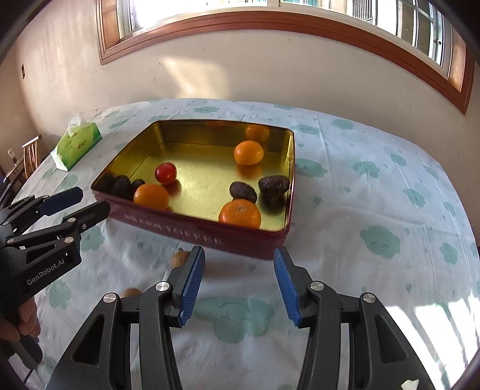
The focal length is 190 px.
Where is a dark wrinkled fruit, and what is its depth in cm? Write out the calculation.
Position in the image: (240, 190)
Edge pixels: (229, 188), (256, 194)
Span in pixels = sqrt((256 - 229)^2 + (194 - 188)^2) = 28 px
Physical span: about 2.9 cm
Depth = focal length * physical span / span in pixels = 190 * 2.9 / 28 = 19.7 cm
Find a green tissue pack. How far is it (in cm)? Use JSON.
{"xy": [87, 137], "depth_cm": 31.5}
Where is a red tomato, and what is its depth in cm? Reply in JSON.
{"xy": [165, 172], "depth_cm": 22.6}
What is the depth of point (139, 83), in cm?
57.7
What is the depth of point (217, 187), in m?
0.236
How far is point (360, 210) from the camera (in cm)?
20.6
